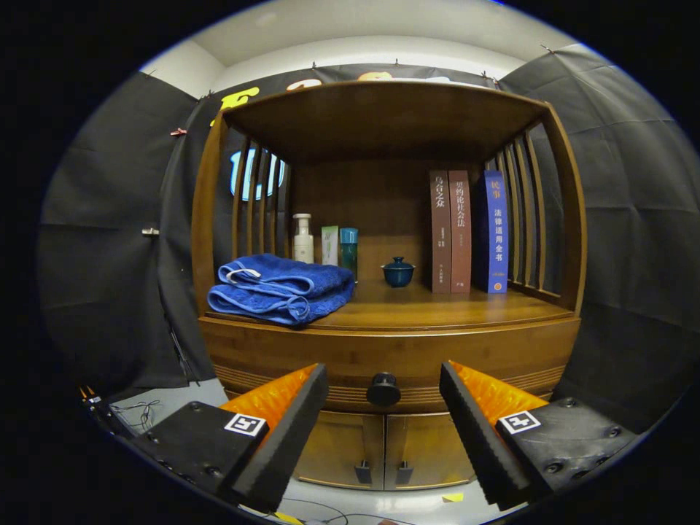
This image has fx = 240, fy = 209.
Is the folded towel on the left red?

No, the towel is blue.

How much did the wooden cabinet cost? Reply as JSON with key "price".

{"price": "can't tell from the photo"}

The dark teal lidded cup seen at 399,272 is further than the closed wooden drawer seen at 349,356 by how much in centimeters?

21.8

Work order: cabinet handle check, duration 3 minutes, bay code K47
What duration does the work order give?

3 minutes

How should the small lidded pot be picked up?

Gently by its body, keeping the lid steady.

